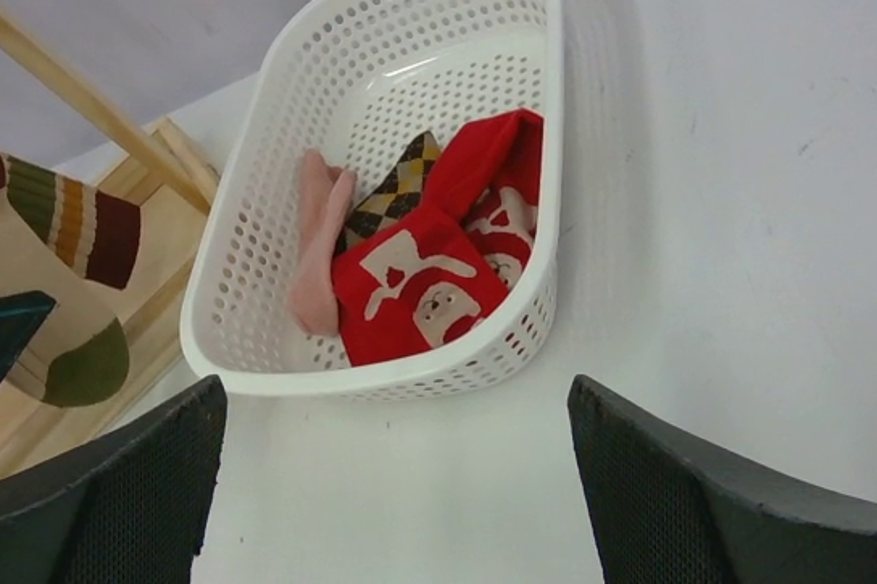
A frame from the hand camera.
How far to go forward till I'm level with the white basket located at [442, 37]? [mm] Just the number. 423
